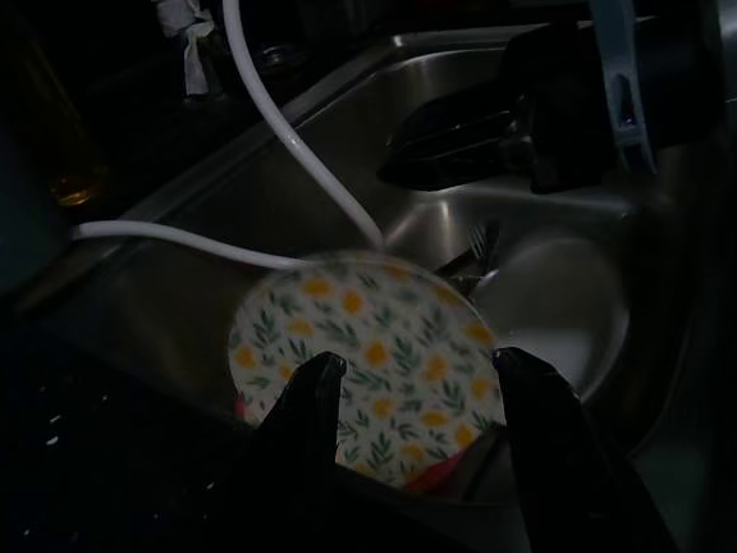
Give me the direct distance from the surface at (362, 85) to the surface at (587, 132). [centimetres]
40.3

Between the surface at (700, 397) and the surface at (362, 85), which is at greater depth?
surface at (362, 85)

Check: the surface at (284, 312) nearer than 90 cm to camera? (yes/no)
Yes

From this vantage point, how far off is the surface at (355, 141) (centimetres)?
57.1

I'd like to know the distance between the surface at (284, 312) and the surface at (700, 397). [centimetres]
26.9

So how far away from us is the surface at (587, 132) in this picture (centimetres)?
21.2

